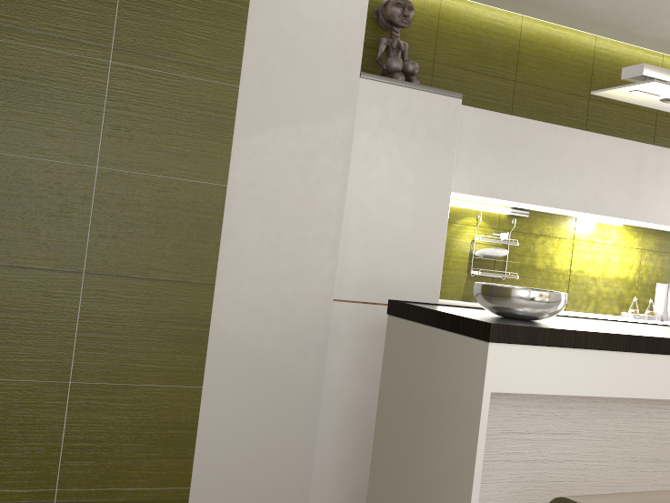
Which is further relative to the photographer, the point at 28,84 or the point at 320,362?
the point at 320,362

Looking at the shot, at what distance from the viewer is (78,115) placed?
3.12m

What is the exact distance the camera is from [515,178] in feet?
13.3

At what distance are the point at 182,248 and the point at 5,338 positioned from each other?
29.0 inches

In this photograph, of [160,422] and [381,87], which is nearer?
[160,422]

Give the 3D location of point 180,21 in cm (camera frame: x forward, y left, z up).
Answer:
(324, 62, 93)

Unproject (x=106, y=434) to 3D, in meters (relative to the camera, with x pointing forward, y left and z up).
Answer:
(3.22, 0.90, -0.72)

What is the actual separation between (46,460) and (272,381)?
93 cm

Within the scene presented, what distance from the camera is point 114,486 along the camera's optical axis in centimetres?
324

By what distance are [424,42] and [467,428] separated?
96.6 inches

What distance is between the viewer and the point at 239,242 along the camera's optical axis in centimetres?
339

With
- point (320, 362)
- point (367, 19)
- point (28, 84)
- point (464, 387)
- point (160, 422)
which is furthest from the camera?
point (367, 19)

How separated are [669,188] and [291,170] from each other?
2291 mm

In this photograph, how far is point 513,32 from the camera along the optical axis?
4403 mm

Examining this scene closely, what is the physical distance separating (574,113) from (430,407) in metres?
2.63

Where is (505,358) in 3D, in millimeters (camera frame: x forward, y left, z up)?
(2317, -492, -309)

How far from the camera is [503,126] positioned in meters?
4.02

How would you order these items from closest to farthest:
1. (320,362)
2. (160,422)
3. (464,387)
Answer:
(464,387)
(160,422)
(320,362)

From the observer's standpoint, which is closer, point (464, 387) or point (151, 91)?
point (464, 387)

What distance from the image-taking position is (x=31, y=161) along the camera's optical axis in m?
3.06

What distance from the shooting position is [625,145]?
4.32 metres

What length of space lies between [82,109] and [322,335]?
1.36 m

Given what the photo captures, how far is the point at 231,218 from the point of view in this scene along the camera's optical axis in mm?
3370
